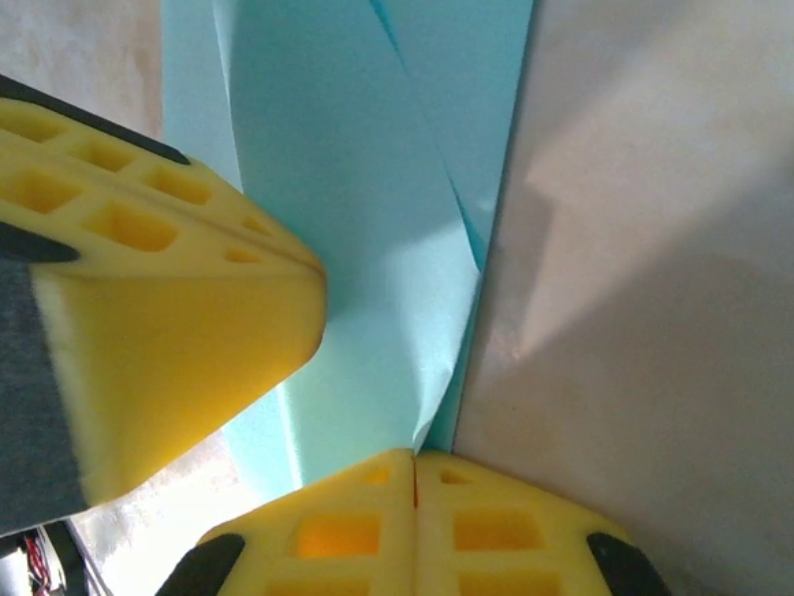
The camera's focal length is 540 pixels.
(1) In the wrist camera image, what side-to-side and up-down translation aligns the tool tip with the paper near column 372, row 55? Answer in metres.
Solution: 0.006 left; 0.067 up
(2) Give me the range from the camera to the paper near column 372, row 55. Answer in metres. Just the number.
Solution: 0.082
